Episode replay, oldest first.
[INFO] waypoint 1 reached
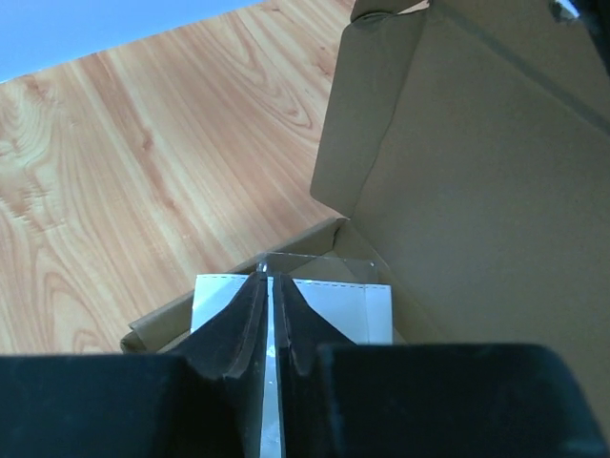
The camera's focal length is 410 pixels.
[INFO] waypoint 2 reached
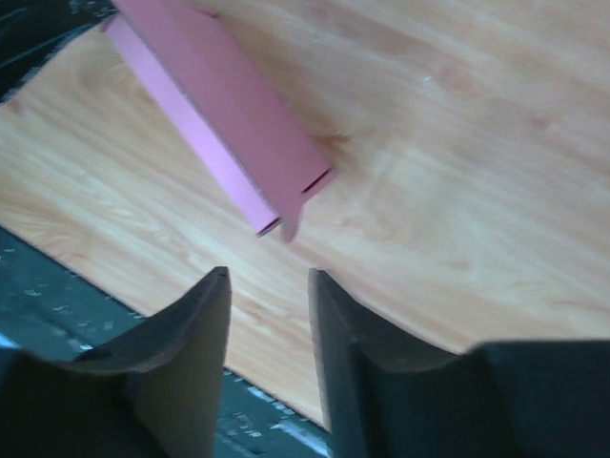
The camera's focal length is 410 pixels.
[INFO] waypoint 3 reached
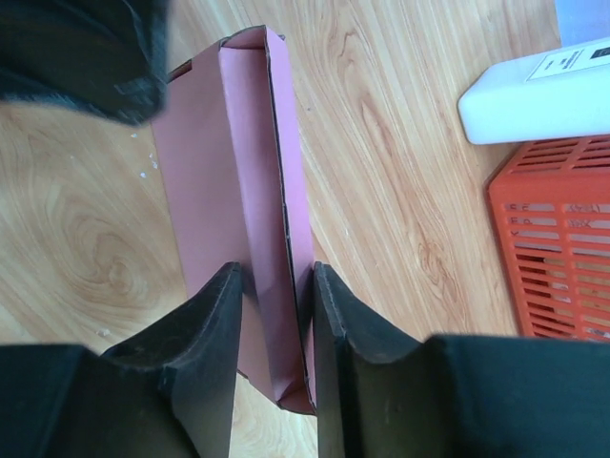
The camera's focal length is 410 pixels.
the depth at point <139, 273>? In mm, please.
about 187 millimetres
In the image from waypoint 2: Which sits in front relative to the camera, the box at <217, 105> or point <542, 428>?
point <542, 428>
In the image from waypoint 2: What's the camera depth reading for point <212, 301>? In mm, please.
about 106 millimetres
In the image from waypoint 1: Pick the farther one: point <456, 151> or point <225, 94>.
point <225, 94>
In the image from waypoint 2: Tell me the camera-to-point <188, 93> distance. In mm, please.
about 171 millimetres
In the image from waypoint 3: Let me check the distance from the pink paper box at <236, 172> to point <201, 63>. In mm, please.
about 38 millimetres
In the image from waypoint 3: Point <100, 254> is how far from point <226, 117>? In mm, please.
about 94 millimetres
